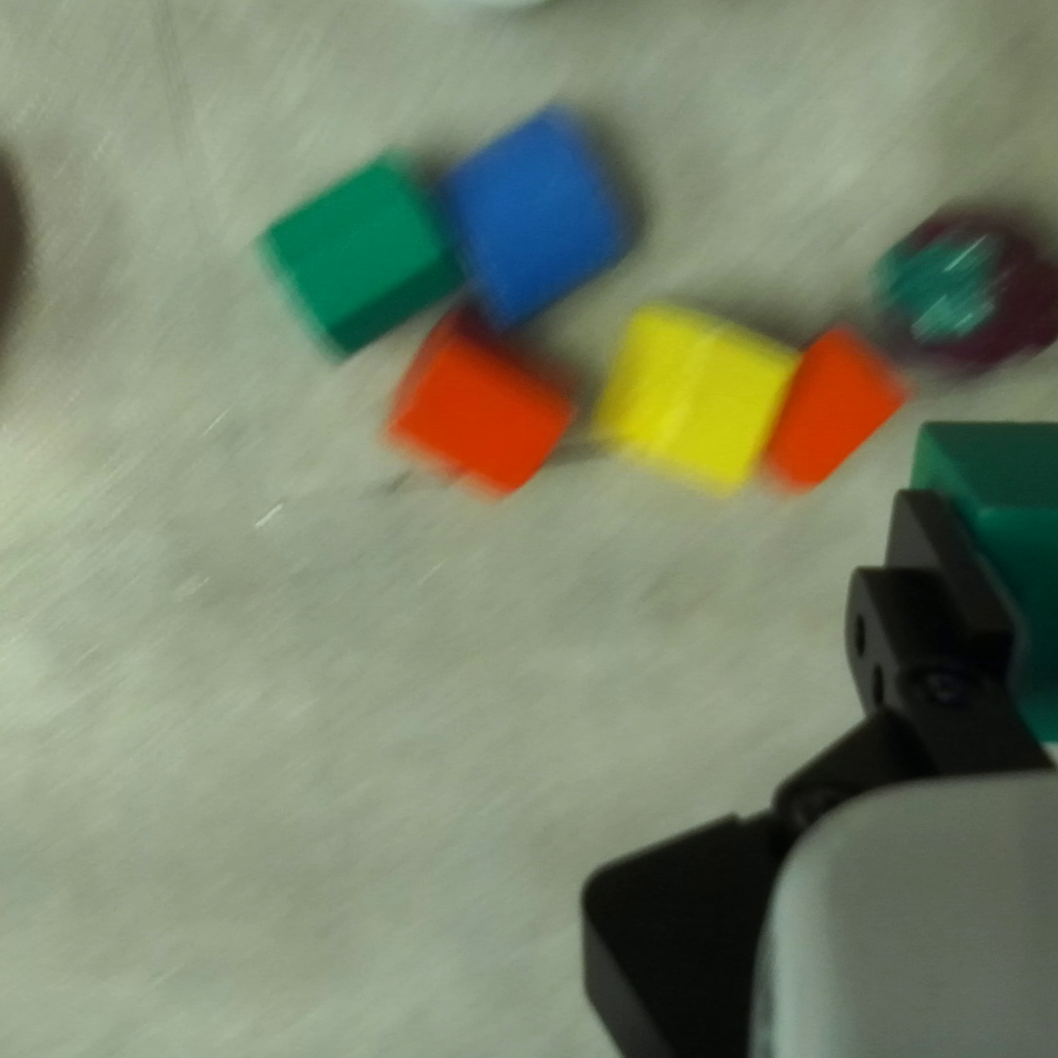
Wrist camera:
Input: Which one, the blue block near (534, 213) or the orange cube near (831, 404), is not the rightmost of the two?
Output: the blue block
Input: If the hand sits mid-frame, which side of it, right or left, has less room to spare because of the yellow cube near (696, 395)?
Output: right
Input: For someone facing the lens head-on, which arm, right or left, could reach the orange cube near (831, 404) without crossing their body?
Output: left
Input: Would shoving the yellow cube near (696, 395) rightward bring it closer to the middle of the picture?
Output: no
